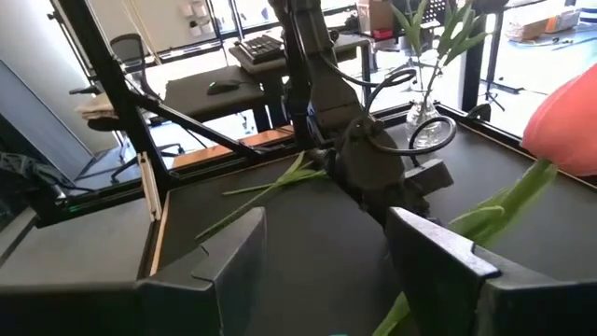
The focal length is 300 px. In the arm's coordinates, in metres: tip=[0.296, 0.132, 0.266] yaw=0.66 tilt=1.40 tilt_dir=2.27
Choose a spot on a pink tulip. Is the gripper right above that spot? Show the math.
Pink tulip: at (561, 132)
Going straight down, the gripper lands: below the picture
Error right in the picture ≈ 0.094 m
Error up in the picture ≈ 0.025 m
Picture right, in the arm's axes = (cos(yaw), sin(yaw)) = (cos(0.66), sin(0.66)) = (0.790, 0.613)
Picture up, in the arm's axes = (-sin(yaw), cos(yaw)) = (-0.613, 0.790)
Move = error right × picture right + error up × picture up = 0.094 × (0.790, 0.613) + 0.025 × (-0.613, 0.790) = (0.059, 0.077) m
Target = tip + move = (0.296, 0.132) + (0.059, 0.077) = (0.355, 0.209) m
Length of the move = √(0.059² + 0.077²) = 0.097 m
Lined up (within 0.02 m)? 0.097 ≥ 0.02, so no
